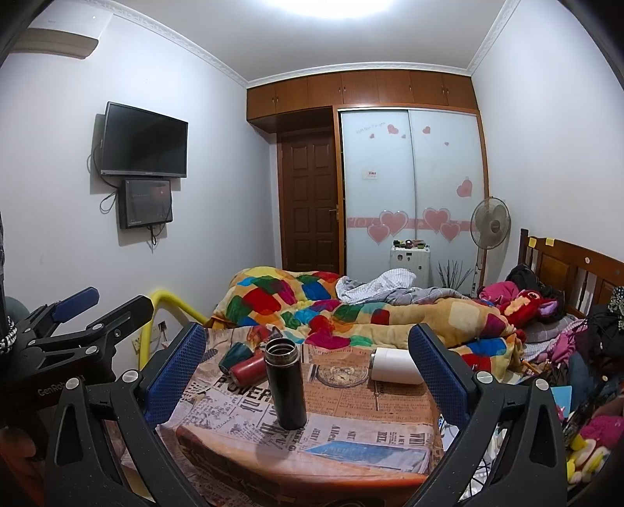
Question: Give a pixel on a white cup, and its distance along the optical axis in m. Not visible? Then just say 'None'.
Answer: <394, 366>, 0.5 metres

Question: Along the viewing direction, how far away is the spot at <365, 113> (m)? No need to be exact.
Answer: 2.1

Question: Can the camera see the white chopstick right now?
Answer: nope

